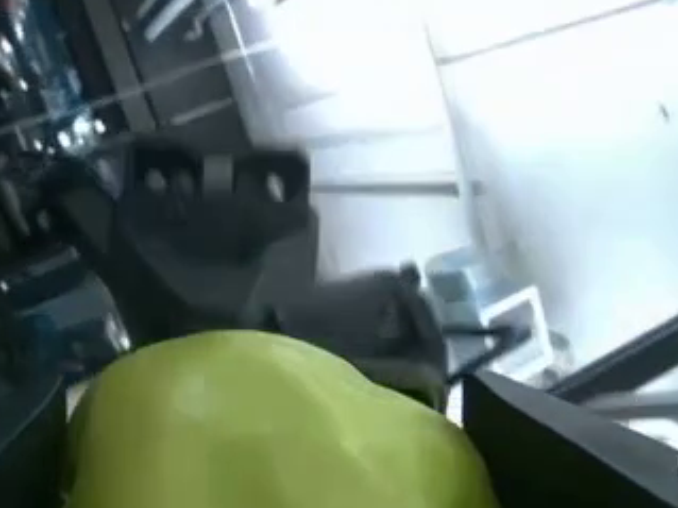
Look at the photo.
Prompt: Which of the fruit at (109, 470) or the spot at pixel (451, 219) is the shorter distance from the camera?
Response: That's the fruit at (109, 470).

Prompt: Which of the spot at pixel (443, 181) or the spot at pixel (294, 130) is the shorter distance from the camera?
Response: That's the spot at pixel (443, 181).

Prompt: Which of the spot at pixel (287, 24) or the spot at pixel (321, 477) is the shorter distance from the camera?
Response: That's the spot at pixel (321, 477).

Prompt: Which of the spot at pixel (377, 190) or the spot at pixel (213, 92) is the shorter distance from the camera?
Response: That's the spot at pixel (377, 190).

